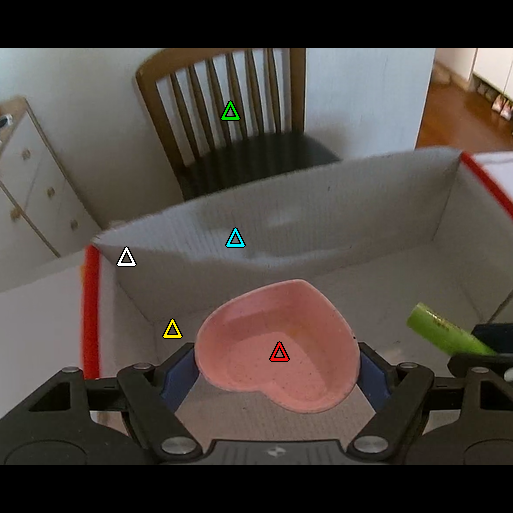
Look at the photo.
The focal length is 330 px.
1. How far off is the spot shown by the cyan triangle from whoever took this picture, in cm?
approximately 22.2 cm
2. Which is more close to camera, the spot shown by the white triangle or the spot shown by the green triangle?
the spot shown by the white triangle
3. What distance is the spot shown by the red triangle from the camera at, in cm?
approximately 13.8 cm
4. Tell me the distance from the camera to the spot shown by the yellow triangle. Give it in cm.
approximately 26.0 cm
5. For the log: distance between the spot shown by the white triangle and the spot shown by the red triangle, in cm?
approximately 12.5 cm
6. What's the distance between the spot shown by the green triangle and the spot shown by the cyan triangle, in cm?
approximately 79.1 cm
